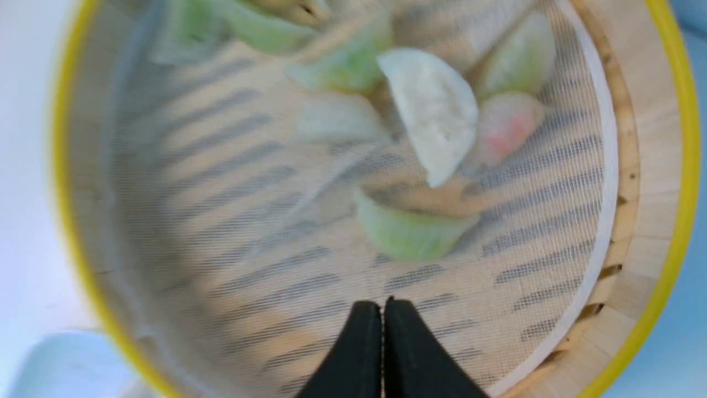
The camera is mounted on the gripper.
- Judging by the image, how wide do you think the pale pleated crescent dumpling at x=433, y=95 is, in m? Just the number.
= 0.03
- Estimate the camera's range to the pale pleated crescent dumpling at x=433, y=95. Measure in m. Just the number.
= 0.22
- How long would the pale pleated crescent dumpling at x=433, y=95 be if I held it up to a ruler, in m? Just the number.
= 0.05
